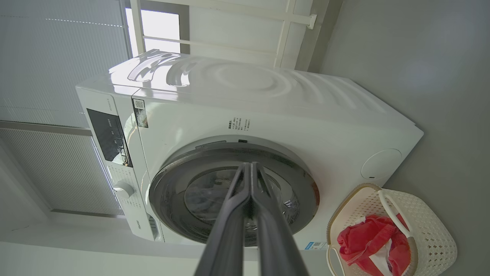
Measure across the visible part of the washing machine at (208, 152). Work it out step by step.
True size ≈ 76.1 cm
Edge pixels: (93, 136), (388, 178)
Apparent size = √((388 − 93)² + (178 − 136)²) = 298 px
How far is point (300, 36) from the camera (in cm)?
111.6
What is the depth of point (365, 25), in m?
0.73
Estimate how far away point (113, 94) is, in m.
0.39
